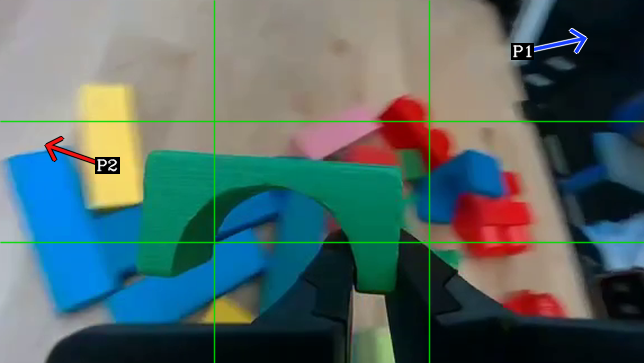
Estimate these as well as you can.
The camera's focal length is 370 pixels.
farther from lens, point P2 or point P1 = point P1
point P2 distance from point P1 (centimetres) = 73
